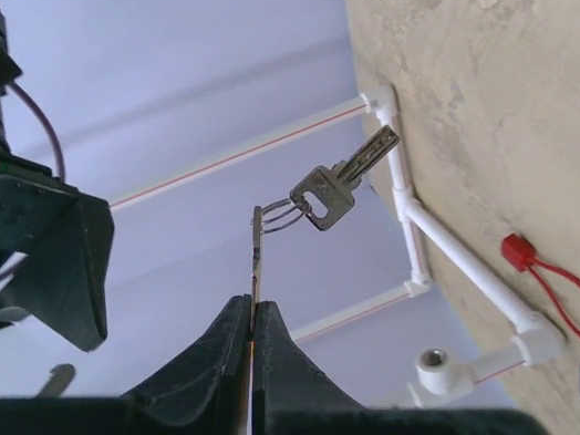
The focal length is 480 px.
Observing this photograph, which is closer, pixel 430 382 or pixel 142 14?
pixel 430 382

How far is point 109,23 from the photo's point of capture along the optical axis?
74.3 centimetres

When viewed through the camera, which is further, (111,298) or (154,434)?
(111,298)

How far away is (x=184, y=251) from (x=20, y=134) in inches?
17.51

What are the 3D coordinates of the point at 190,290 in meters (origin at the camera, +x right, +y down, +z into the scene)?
(-0.224, 0.165, 1.063)

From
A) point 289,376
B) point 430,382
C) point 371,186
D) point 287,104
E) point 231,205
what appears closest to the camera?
point 289,376

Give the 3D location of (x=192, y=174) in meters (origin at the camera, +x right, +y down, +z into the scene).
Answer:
(-0.147, -0.064, 0.715)

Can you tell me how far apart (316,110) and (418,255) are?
1.142 ft

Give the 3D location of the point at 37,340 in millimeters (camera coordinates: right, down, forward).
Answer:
(-542, 263, 992)

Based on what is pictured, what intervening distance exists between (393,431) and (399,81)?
72.0cm

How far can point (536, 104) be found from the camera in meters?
0.415

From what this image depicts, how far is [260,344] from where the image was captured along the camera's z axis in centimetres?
10.5

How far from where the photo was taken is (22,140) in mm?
818

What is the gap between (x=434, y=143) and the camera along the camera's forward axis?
0.658 meters

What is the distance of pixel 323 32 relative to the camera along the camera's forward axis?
0.851 meters

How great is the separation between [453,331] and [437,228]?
253mm

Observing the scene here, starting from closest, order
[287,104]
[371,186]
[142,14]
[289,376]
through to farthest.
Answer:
[289,376]
[142,14]
[287,104]
[371,186]

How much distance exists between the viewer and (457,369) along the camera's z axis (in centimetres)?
47.6

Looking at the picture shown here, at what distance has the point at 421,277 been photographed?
0.895 m

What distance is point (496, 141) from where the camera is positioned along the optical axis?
1.639 ft

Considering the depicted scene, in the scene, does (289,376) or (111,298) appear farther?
(111,298)

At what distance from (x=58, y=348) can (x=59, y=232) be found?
2.881ft

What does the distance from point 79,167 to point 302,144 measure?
44.5 cm
